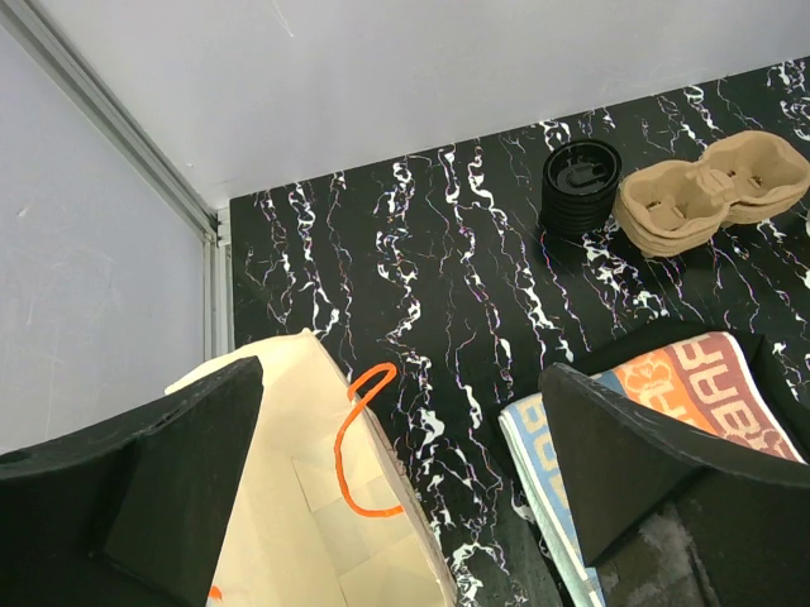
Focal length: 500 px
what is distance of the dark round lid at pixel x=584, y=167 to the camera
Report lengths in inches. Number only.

23.9

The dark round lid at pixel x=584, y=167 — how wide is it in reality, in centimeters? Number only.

8.8

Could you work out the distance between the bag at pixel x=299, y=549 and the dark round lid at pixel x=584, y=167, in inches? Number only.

21.0

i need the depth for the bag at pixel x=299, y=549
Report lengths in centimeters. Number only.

46.1

